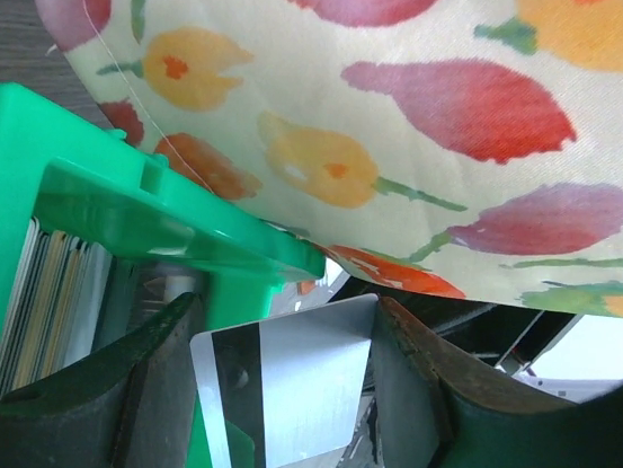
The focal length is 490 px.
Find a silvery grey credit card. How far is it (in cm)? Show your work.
Pixel: (282, 364)
Opposite edges: (201, 410), (364, 372)
Span in the image = √((364 - 201)² + (410 - 372)²) = 167 px
True span ≈ 5.0 cm
Depth = focal length · true span / span in the image = 490 · 5.0 / 167 = 14.7 cm
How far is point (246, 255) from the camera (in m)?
0.16
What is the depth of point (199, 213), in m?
0.12
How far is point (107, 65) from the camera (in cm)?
12.2
